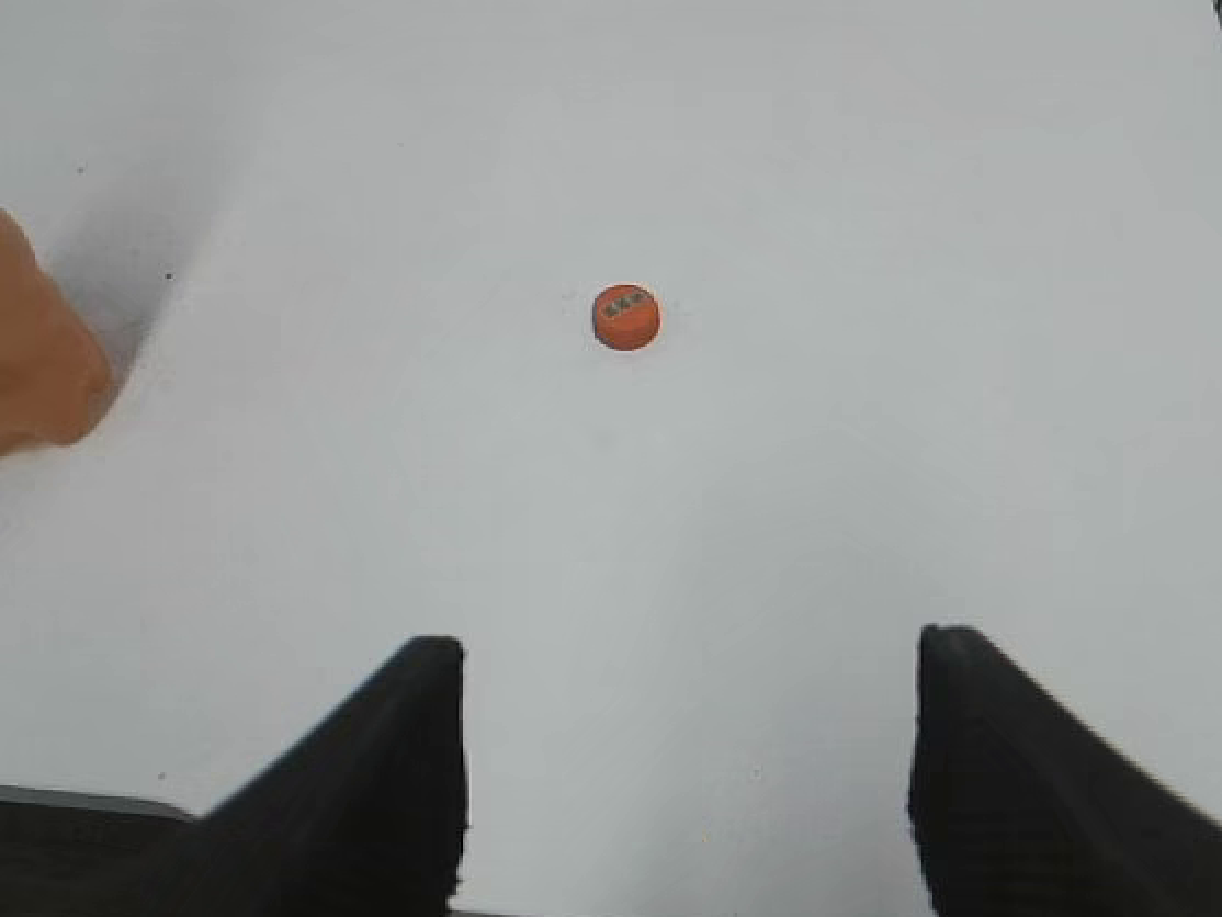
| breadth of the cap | 2.9 cm |
